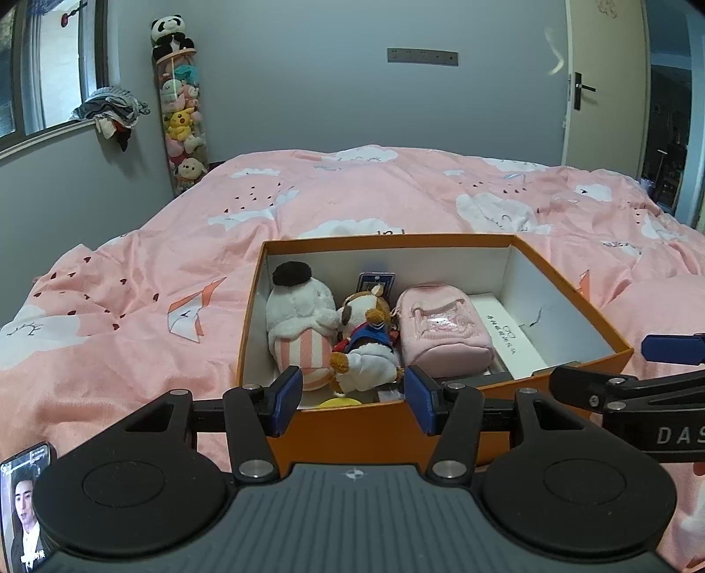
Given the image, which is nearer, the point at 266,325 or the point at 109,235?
the point at 266,325

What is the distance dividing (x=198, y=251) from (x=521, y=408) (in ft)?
1.687

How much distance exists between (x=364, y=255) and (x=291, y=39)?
189.4cm

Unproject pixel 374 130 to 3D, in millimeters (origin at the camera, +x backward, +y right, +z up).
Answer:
(-1784, 122, 972)

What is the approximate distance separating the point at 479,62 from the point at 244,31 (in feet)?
4.701

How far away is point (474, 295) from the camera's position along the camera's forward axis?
39.2 cm

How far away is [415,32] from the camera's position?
1437 millimetres

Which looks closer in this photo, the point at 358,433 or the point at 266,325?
the point at 358,433

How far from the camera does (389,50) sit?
1.513 meters

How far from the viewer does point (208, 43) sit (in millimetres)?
1464

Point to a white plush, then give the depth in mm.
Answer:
[299, 317], 295 mm

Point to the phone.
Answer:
(26,502)

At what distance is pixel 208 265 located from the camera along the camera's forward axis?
47.3cm

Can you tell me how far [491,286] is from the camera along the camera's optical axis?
0.394m

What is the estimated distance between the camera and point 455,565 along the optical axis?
0.034m

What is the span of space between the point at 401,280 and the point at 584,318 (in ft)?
0.668

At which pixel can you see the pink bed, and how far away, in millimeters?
(353,207), 527 millimeters

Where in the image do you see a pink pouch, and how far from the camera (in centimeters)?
(445,326), 31.3 centimeters

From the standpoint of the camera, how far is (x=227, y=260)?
19.27 inches

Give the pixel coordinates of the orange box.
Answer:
[353, 422]

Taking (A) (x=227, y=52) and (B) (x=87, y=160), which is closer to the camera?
(B) (x=87, y=160)

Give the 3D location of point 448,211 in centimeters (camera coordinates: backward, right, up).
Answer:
(-50.6, 15.2, 13.2)
